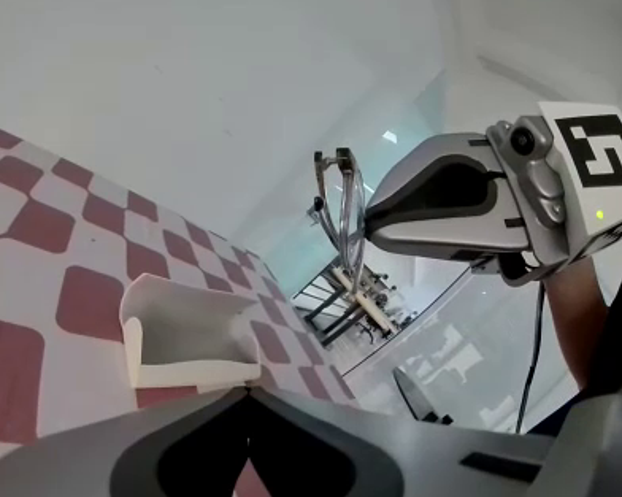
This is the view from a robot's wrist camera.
The distance from the camera to the point at <122, 118> is 653 mm.
Of the two, the point at <289, 210> and the point at <391, 275>, the farther is the point at <391, 275>.
The camera is separated from the point at <70, 219> by 196 mm.
The distance separating the point at <243, 97> and the point at <307, 346> is roughly 1005 mm.
Relative to the camera, the point at <353, 130> sits at a depth of 1448 mm.
The segment joining the point at <70, 219> and the point at <289, 210> has a length of 1398 mm.
